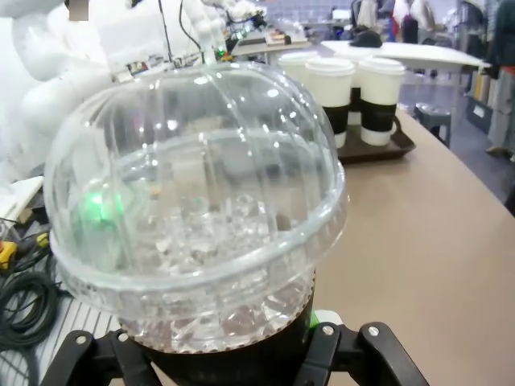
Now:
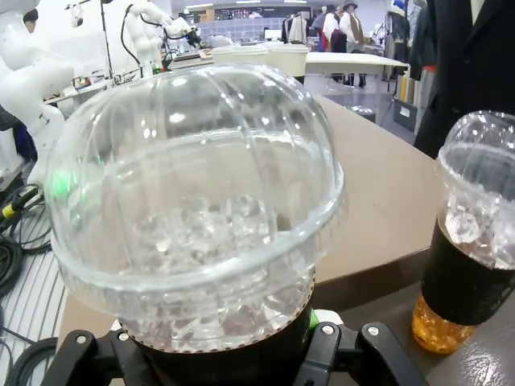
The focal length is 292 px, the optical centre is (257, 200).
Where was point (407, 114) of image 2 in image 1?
[481, 114]
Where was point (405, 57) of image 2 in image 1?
[481, 52]
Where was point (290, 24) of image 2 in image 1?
[359, 6]
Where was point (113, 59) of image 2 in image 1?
[172, 42]
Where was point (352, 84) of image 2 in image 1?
[423, 72]
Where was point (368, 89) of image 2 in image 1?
[440, 81]
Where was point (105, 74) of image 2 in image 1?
[164, 57]
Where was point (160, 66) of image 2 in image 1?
[224, 49]
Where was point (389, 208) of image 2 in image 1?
[486, 351]
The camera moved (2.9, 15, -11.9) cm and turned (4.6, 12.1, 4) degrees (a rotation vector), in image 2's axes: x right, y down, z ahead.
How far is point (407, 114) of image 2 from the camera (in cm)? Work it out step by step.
Same point in image 1: (481, 114)
Lens distortion: too large to triangulate
Estimated depth ≈ 305.3 cm
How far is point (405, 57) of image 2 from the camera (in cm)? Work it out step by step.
Same point in image 1: (481, 52)
Lens distortion: too large to triangulate
Estimated depth ≈ 360.5 cm
